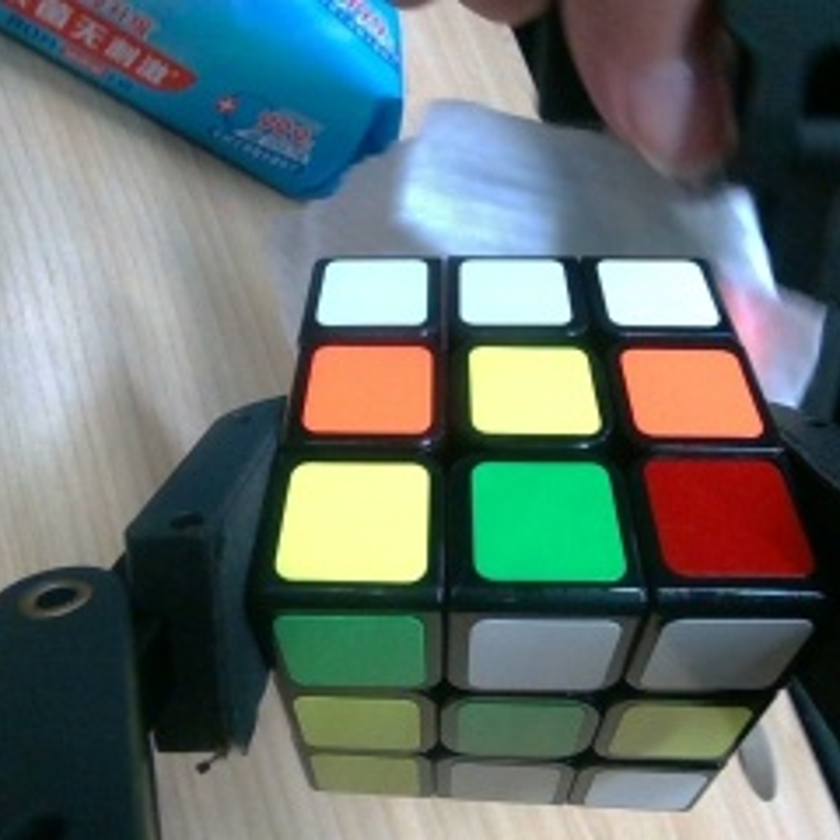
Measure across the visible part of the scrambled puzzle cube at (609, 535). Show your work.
Real span ≈ 5.6 cm
Edge pixels: (264, 535), (799, 535)
Span in the image = 799 - 264 = 535 px
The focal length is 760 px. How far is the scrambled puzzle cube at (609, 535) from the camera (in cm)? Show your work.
Distance = focal length * real span / span in the image = 760 * 5.6 / 535 = 8.0 cm
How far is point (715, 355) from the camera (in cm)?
9.6
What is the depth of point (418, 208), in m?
0.146
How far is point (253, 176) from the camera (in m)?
0.281
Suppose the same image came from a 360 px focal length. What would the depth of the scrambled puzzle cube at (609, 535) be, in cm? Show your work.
Distance = focal length * real span / span in the image = 360 * 5.6 / 535 = 3.8 cm
